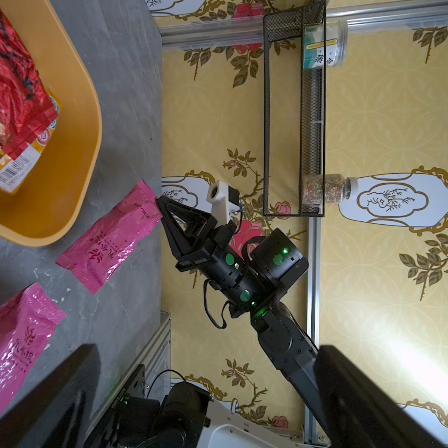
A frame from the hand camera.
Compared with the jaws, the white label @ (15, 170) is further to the left in the image.
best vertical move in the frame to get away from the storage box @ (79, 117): down
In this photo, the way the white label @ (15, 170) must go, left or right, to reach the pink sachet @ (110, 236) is right.
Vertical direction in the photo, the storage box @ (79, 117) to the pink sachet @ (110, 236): down.
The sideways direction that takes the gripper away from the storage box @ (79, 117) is right.
